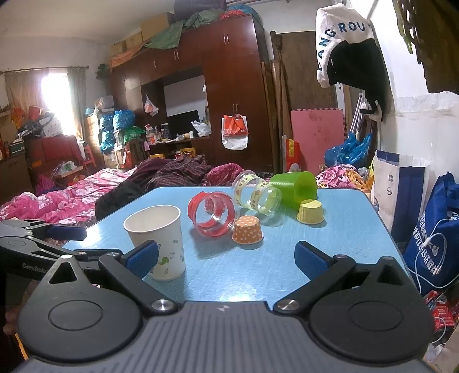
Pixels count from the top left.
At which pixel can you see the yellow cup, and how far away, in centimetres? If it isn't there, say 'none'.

[310, 211], 33.4 cm

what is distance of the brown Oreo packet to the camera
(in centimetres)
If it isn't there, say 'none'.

none

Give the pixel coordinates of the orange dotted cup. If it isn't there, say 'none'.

[247, 229]

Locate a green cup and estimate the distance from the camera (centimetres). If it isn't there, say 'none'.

[295, 189], 37.5 cm

